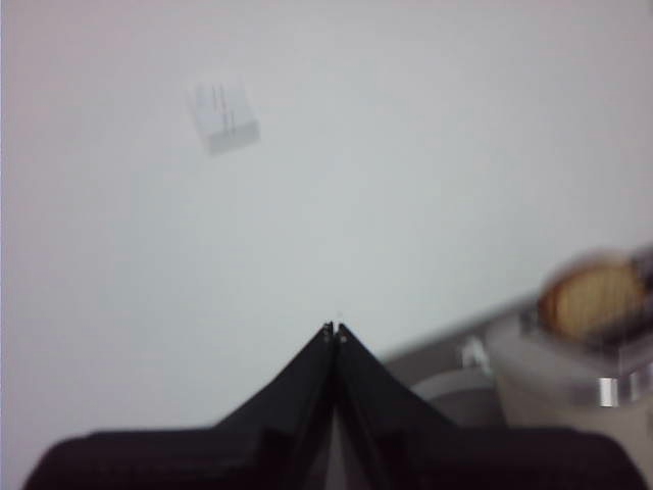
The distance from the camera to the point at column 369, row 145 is 0.786 m.
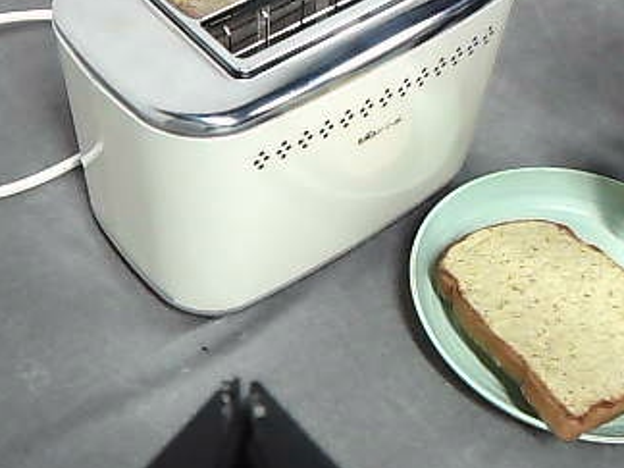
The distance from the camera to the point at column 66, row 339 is 0.526 m.
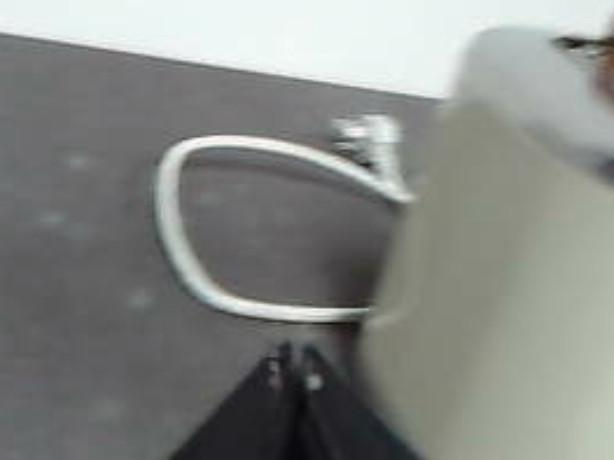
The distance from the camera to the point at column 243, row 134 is 0.743 m.
